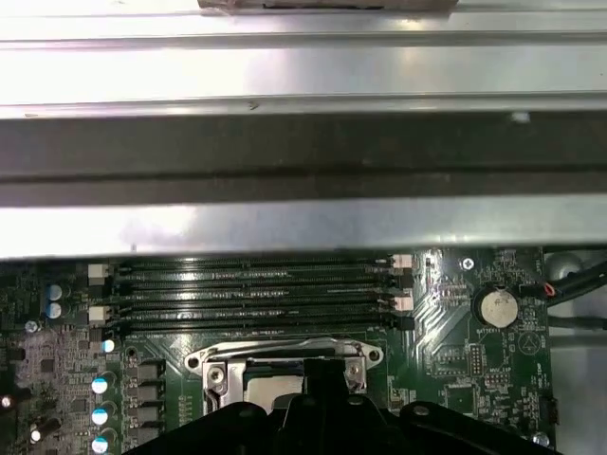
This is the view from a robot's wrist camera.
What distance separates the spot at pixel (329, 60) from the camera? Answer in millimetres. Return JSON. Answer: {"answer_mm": 228}
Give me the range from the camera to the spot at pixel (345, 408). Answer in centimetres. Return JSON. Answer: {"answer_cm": 11}
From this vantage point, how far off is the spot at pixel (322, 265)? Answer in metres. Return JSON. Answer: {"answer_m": 0.19}
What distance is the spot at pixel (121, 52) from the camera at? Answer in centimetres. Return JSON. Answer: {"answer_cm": 22}
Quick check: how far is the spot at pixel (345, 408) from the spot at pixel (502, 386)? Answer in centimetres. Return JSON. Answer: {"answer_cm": 13}
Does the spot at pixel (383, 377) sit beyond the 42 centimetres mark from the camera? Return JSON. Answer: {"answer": false}
